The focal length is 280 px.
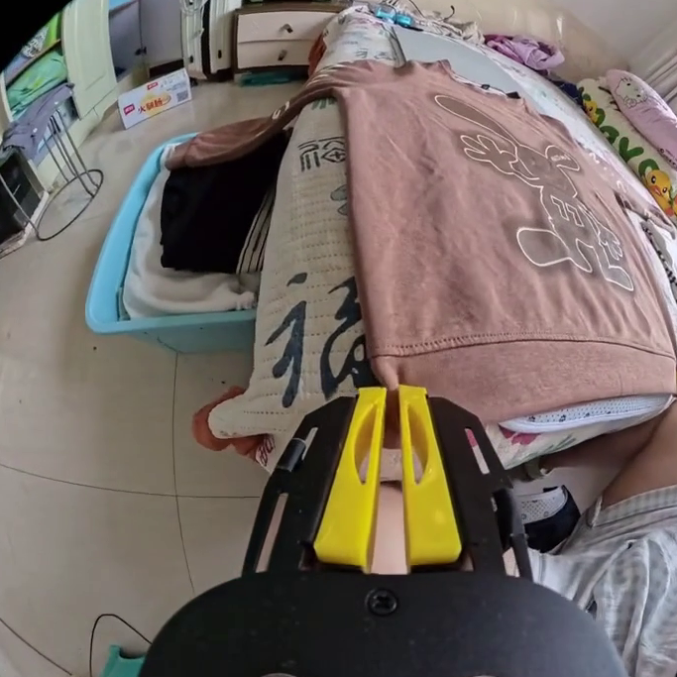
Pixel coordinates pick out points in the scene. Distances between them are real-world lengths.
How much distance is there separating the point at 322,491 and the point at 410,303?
14.7cm

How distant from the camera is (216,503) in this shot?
0.512 metres

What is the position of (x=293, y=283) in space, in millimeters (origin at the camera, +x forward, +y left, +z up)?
(209, 34, 41)

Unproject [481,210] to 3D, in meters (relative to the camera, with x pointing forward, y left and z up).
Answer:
(0.239, -0.134, 0.132)

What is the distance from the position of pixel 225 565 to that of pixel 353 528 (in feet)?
2.122

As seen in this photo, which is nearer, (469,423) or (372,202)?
(469,423)

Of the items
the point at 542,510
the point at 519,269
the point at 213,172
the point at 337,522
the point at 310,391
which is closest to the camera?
the point at 337,522

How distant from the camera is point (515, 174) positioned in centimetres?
28.5

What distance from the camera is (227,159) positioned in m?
0.451

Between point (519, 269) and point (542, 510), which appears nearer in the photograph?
point (519, 269)

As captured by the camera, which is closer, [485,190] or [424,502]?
[424,502]

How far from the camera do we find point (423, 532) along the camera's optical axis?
0.055 metres

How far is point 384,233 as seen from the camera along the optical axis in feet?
0.690

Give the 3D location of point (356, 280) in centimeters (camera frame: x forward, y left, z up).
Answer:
(19.1, -1.2, 4.0)

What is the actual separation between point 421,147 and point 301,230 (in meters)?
0.183

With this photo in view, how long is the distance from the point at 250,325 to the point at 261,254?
132 mm

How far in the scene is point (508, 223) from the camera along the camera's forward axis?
0.239m

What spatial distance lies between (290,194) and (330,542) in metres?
0.278

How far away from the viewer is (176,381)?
0.598 m

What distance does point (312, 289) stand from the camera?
199mm

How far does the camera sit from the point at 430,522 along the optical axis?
0.189 feet

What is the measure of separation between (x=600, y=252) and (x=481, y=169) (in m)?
0.202

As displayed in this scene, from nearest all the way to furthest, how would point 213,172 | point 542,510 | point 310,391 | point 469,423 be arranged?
point 469,423
point 310,391
point 542,510
point 213,172
